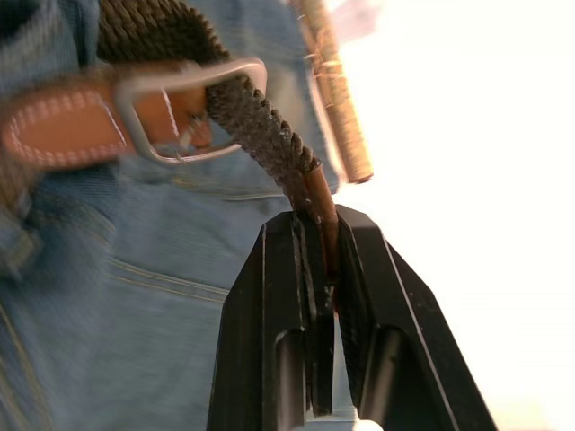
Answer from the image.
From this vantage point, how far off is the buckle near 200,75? about 0.102 m
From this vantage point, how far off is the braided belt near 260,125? about 0.096 m
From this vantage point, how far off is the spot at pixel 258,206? about 0.286 m
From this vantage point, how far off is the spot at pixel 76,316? about 0.156 m
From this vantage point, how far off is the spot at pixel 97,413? about 0.164 m
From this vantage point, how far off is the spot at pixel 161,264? about 0.206 m
